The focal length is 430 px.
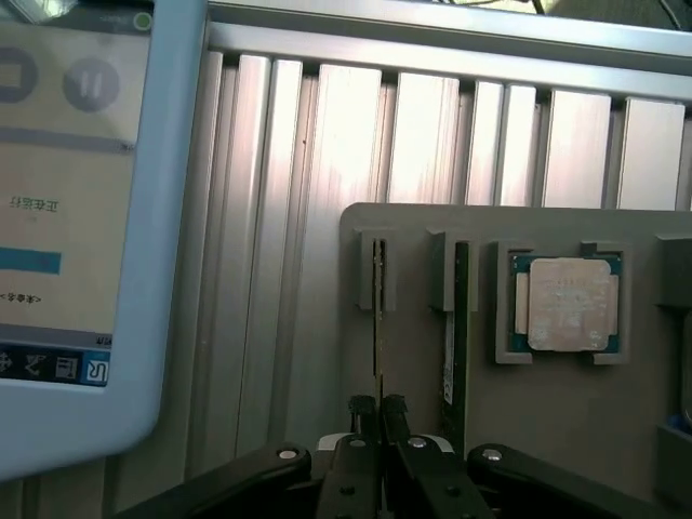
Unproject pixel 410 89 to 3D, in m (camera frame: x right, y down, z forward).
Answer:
(0.033, -0.089, 0.214)

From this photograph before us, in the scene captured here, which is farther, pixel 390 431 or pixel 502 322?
pixel 502 322

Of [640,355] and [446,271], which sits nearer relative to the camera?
[446,271]

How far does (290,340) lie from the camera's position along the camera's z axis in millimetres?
210

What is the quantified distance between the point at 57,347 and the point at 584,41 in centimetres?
28.8

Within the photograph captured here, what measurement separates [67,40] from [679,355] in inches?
12.63

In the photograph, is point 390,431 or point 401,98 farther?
point 401,98

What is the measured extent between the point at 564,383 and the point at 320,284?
0.431ft

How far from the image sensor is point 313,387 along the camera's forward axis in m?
0.210

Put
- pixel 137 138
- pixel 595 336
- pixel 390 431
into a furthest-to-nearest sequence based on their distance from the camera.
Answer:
pixel 595 336
pixel 137 138
pixel 390 431

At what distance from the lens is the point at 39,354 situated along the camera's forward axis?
0.567 ft

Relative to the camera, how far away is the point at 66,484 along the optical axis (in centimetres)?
20.8

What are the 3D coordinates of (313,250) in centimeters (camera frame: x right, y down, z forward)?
(-1.6, -0.7, 21.1)

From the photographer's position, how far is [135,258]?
0.172m

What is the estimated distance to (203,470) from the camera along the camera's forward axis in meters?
0.209

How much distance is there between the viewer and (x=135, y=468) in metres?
0.208

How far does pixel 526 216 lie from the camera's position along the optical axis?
0.210 metres

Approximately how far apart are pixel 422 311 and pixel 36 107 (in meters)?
0.192

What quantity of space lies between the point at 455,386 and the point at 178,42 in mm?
191

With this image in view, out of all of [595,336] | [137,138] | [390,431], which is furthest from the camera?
[595,336]

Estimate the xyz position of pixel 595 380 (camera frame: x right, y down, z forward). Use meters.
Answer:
(0.125, 0.058, 0.211)

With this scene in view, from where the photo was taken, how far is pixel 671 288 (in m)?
0.206

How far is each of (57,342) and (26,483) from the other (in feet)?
0.304
